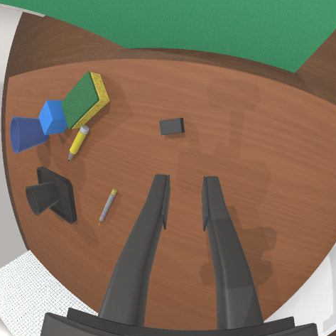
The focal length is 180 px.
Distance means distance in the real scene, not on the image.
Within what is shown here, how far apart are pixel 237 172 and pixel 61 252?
2.226 feet

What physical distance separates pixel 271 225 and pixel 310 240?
0.078 m

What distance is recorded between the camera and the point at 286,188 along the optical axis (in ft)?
0.641

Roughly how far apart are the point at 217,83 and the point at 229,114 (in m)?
0.044

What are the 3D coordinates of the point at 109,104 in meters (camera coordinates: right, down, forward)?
(-0.101, -0.109, 0.278)

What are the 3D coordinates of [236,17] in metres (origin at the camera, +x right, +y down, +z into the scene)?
(0.232, -0.551, 0.439)

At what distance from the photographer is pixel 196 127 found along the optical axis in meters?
0.229

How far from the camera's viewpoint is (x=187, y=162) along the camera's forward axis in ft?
0.807

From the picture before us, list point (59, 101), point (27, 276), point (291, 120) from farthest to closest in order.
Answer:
point (27, 276) → point (59, 101) → point (291, 120)

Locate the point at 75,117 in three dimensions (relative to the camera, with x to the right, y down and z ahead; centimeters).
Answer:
(-16.6, -8.9, 27.8)

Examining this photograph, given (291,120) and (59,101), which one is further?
(59,101)

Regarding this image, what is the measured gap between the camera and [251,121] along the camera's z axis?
0.197 metres

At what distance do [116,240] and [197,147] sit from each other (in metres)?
0.274

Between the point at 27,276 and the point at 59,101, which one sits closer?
the point at 59,101

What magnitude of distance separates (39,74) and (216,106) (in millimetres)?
500

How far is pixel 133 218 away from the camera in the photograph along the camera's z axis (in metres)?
0.316

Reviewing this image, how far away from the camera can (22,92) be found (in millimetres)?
429

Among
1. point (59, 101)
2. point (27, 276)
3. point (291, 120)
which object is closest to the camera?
point (291, 120)

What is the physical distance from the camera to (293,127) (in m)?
0.175

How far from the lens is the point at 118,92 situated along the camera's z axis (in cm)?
26.6

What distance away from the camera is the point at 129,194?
30.4 cm

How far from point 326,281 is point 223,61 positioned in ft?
3.620
